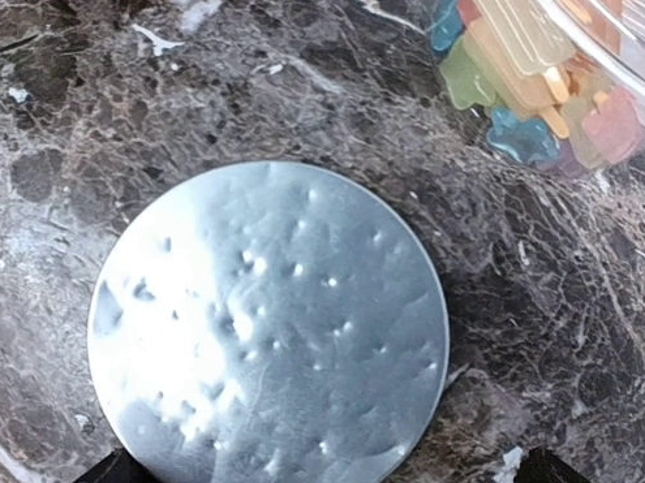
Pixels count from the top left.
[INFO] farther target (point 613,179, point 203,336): point 613,179
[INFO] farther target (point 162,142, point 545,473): point 162,142
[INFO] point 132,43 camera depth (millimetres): 114
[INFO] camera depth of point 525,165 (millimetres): 119
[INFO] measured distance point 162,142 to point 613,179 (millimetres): 136
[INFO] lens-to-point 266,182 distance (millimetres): 99
